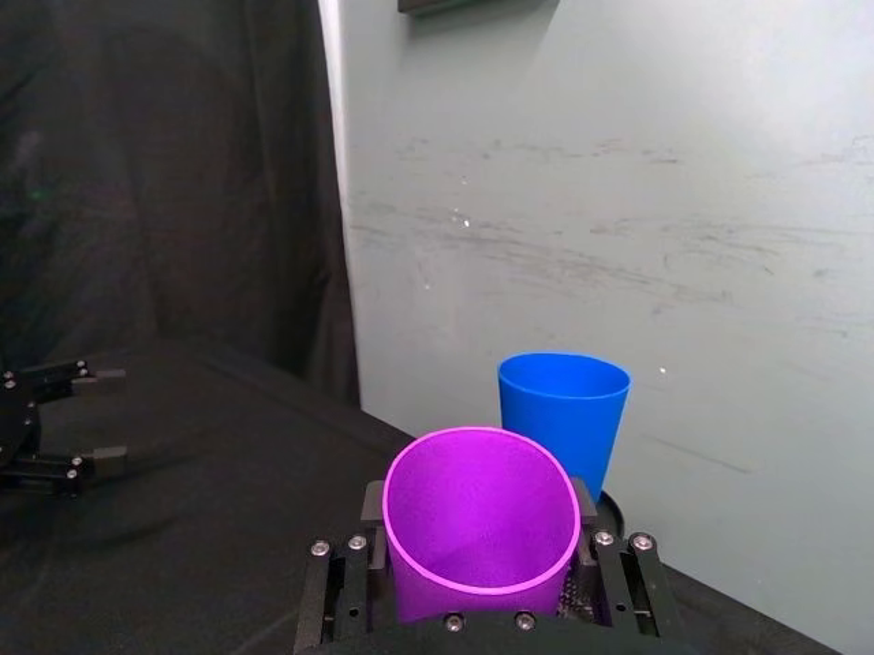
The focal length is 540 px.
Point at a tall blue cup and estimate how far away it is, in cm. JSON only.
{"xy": [563, 399], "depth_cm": 23.3}
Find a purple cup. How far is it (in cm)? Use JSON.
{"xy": [481, 511], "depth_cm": 16.9}
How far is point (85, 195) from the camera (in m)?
0.72
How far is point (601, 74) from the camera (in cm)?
61.0
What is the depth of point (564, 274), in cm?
70.2
